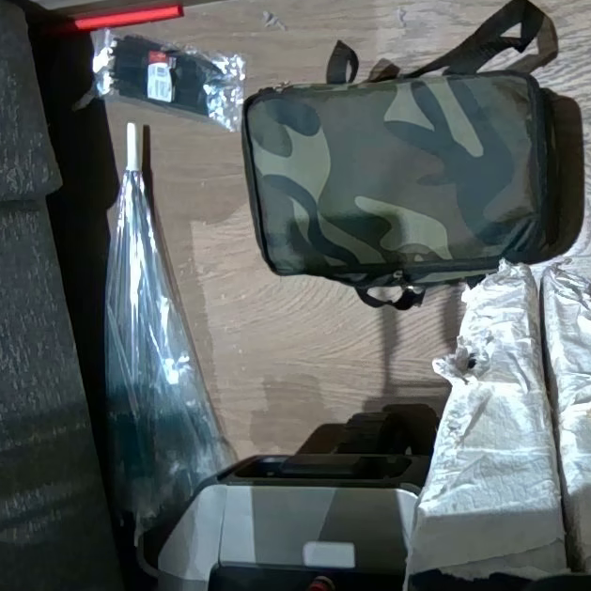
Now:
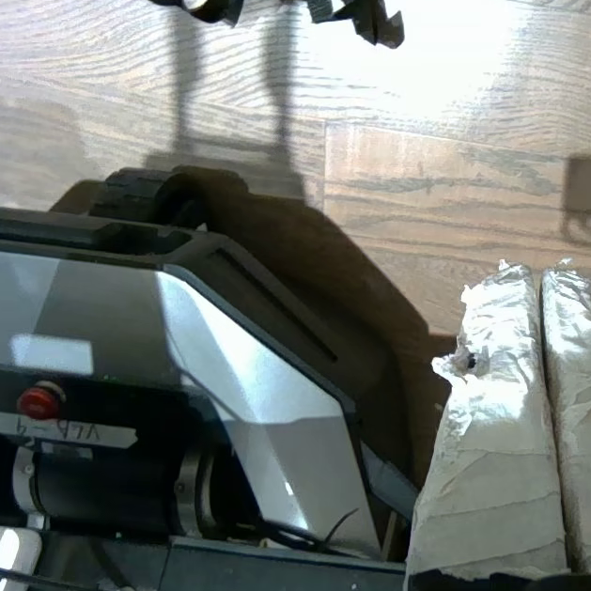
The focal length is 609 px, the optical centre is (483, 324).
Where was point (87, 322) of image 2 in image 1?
[352, 529]
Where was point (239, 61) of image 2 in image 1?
[425, 327]
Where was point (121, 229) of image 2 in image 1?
[366, 461]
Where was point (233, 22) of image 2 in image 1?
[419, 304]
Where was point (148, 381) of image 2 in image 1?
[389, 569]
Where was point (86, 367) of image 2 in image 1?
[350, 563]
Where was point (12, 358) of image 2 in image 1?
[303, 560]
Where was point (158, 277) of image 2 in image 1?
[397, 493]
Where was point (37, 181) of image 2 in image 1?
[292, 429]
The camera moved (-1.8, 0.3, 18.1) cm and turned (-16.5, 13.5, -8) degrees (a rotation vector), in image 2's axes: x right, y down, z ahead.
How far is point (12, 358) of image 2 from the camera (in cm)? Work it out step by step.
In image 1: (303, 560)
Lens distortion: too large to triangulate
Estimated depth ≈ 44.6 cm
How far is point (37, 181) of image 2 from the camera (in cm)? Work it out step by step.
In image 1: (292, 429)
Lens distortion: too large to triangulate
Estimated depth ≈ 65.2 cm
